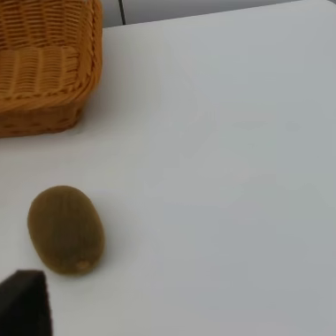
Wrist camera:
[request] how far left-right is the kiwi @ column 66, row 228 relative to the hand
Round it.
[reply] 11 cm to the left
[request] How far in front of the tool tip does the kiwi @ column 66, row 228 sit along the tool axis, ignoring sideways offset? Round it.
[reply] 25 cm
